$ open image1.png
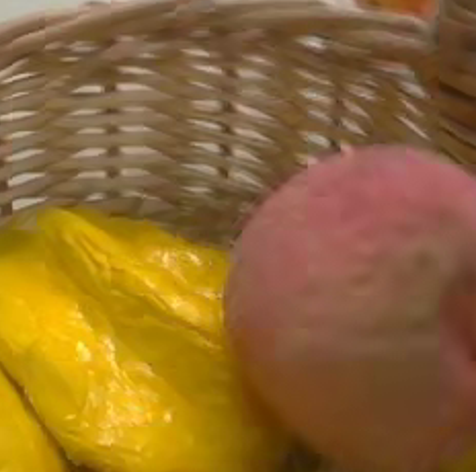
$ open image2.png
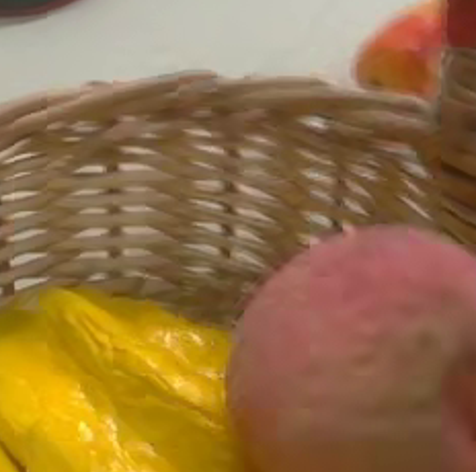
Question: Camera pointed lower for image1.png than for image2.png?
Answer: yes

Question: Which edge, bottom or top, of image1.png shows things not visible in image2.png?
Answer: bottom

